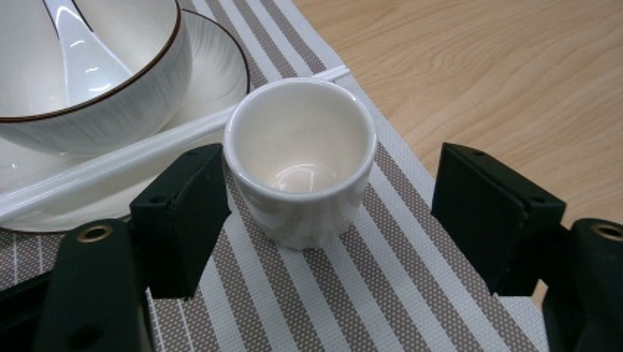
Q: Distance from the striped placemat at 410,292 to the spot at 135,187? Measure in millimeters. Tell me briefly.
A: Best guess: 167mm.
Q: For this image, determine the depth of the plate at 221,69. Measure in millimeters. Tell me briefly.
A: The depth is 228mm.
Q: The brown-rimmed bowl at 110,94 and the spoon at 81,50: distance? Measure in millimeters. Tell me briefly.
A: Estimated: 79mm.
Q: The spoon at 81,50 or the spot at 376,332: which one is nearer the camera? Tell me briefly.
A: I'd say the spot at 376,332.
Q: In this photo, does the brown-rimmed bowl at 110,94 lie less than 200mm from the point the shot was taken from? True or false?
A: True.
